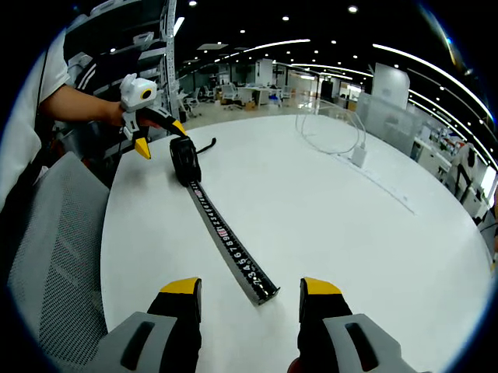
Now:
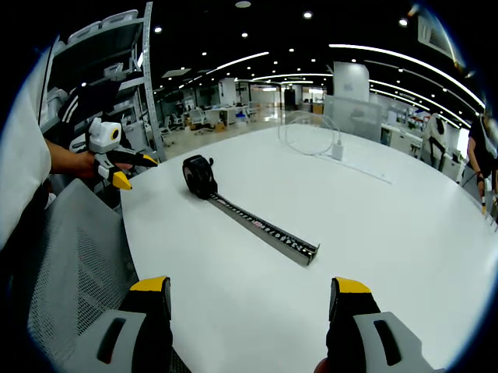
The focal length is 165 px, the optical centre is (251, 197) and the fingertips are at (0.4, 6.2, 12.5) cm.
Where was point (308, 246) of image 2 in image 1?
[268, 282]
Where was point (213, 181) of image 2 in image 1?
[197, 167]
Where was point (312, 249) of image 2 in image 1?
[271, 287]
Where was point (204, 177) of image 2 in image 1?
[184, 162]
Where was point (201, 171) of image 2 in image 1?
[183, 155]
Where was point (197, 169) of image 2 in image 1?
[178, 152]
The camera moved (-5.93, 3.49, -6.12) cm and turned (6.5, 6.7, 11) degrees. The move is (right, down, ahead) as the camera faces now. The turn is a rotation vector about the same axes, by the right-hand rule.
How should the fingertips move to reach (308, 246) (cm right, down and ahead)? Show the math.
In image 1: (268, 282)
Lens distortion: small
With the camera's turn undone = (268, 282) rotated by (-6.5, -6.7, -11) degrees = (268, 303)
Shift in y = 303 − 246 = 57 px
Pixels from centre = 303 − 197 = 106 px
Depth = (focal length × move down − pixels from centre × move ahead) ÷ shift = (165 × 3.49 − 106 × (-6.12)) ÷ 57 = (575.85 − (-648.72)) ÷ 57 = 1224.57 ÷ 57 = 21.5 cm
Right of the camera ≈ 8.0 cm
Down from the camera ≈ 6.8 cm
From the fingertips = (right, down, depth) − fingertips = (8.0, 6.8, 21.5) − (0.4, 6.2, 12.5) = (7.6, 0.6, 9.0) cm
Is that point where the fingertips would close? no
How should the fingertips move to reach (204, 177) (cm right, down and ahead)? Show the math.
In image 1: (184, 162)
Lens distortion: small
With the camera's turn undone = (184, 162) rotated by (-6.5, -6.7, -11) degrees = (157, 195)
Shift in x = 157 − 204 = -47 px
Pixels from centre = 157 − 251 = -94 px
Depth = (focal length × move right − pixels from centre × move ahead) ÷ shift = (165 × (-5.93) − (-94) × (-6.12)) ÷ (-47) = (-978.45 − 575.28) ÷ (-47) = -1553.73 ÷ (-47) = 33.1 cm
Right of the camera ≈ -9.8 cm
Down from the camera ≈ -4.2 cm
From the fingertips = (right, down, depth) − fingertips = (-9.8, -4.2, 33.1) − (0.4, 6.2, 12.5) = (-10.2, -10.4, 20.6) cm
Is that point where the fingertips would close? no
